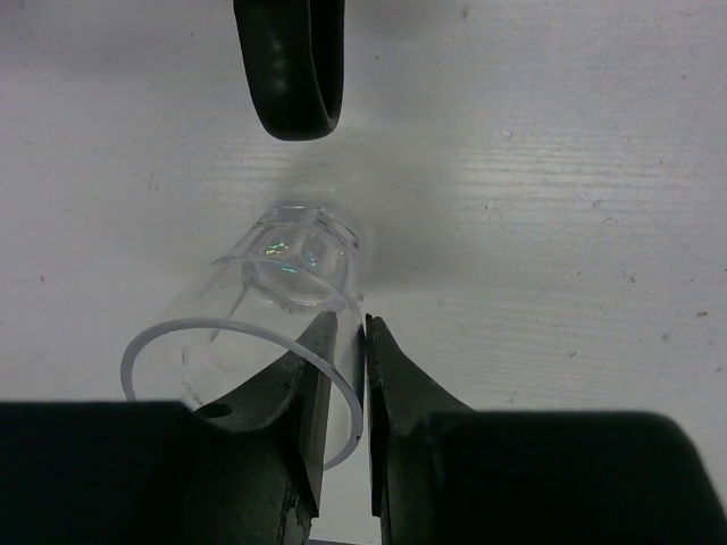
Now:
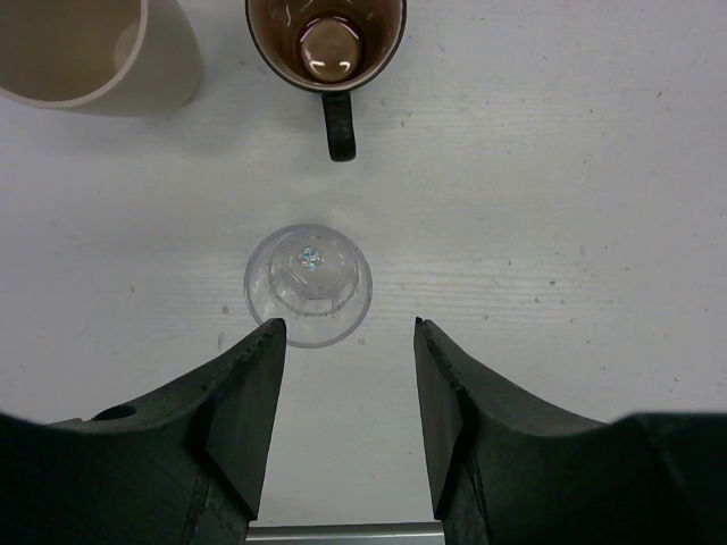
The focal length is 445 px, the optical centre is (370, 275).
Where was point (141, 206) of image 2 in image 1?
[21, 161]
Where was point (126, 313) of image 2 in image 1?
[45, 310]
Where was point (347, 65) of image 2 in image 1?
out of view
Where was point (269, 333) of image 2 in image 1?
on the gripper
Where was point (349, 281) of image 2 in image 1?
[355, 292]
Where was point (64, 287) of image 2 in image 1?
out of view
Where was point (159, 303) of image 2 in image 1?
[85, 301]
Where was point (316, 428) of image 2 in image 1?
hidden
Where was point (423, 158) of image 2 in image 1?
[500, 89]
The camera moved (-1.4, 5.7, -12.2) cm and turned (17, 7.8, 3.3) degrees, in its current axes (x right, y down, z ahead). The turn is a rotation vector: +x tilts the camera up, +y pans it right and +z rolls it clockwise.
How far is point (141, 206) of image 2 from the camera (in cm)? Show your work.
Same point in image 1: (21, 161)
Lens distortion: small
With the camera's turn undone = (21, 161) rotated by (-17, -7.8, -3.3) degrees = (-80, 314)
Disparity in x = -80 − 141 = -221 px
Pixels from centre = -80 − 370 = -450 px
Depth = (focal length × move right − pixels from centre × move ahead) ÷ disparity = (445 × (-1.4) − (-450) × (-12.2)) ÷ (-221) = (-623 − 5490) ÷ (-221) = -6113 ÷ (-221) = 27.7 cm
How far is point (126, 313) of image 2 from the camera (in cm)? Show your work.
Same point in image 1: (45, 310)
Lens distortion: small
With the camera's turn undone = (45, 310) rotated by (-17, -7.8, -3.3) degrees = (-86, 490)
Disparity in x = -86 − 126 = -212 px
Pixels from centre = -86 − 370 = -456 px
Depth = (focal length × move right − pixels from centre × move ahead) ÷ disparity = (445 × (-1.4) − (-456) × (-12.2)) ÷ (-212) = (-623 − 5563.2) ÷ (-212) = -6186.2 ÷ (-212) = 29.2 cm
